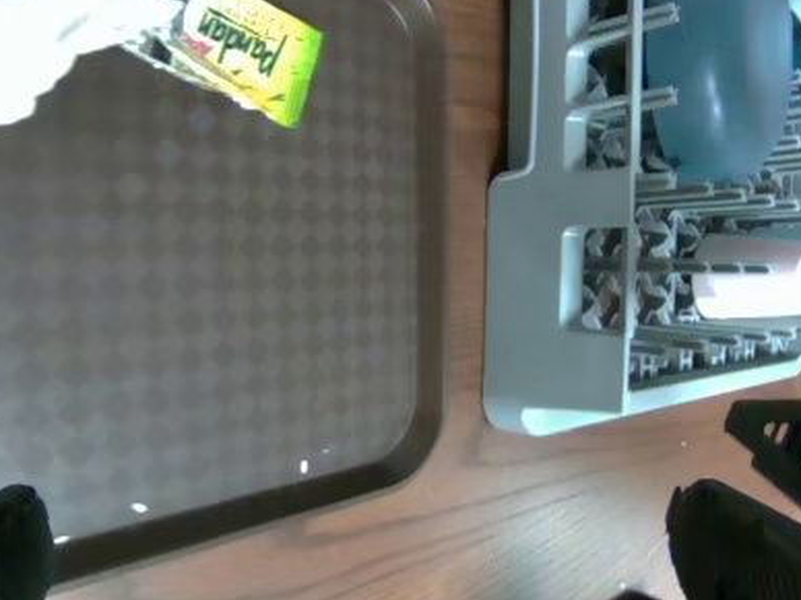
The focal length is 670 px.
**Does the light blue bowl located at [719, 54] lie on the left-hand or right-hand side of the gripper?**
right

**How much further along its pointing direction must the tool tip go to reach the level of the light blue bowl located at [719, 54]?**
roughly 374 mm

